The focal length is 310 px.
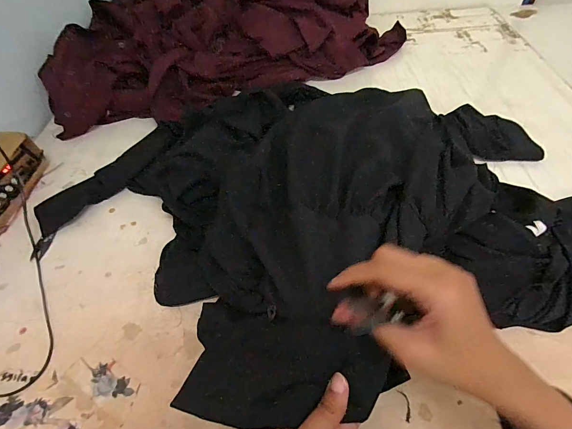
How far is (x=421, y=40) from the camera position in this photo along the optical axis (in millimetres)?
862

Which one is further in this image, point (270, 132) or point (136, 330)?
point (270, 132)

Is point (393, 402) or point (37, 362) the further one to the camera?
point (37, 362)

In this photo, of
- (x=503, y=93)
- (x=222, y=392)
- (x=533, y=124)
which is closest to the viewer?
(x=222, y=392)

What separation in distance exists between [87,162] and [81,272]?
258mm

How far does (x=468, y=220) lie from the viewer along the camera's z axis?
42.9 cm

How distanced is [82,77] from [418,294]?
0.77 metres

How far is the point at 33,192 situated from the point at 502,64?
1.07 metres

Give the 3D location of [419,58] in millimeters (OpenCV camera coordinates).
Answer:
(346, -404, 812)

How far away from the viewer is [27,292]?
1.490 feet

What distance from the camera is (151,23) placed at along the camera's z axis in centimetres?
75.4

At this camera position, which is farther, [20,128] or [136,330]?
[20,128]

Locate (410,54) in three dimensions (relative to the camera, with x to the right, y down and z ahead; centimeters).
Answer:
(33.0, -42.4, 82.8)

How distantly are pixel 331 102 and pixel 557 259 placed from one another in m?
0.45

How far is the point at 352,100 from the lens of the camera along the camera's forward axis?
660mm

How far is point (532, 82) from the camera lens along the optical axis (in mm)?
702

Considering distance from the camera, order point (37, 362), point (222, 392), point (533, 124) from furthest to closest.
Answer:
point (533, 124) → point (37, 362) → point (222, 392)

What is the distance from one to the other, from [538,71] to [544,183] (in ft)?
1.19

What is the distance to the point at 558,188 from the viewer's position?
21.08 inches

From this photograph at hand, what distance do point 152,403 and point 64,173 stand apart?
1.568 feet

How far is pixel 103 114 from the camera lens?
699 millimetres

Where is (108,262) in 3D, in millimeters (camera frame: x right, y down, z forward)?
(-283, 76, 489)

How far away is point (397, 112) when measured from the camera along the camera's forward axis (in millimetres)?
604
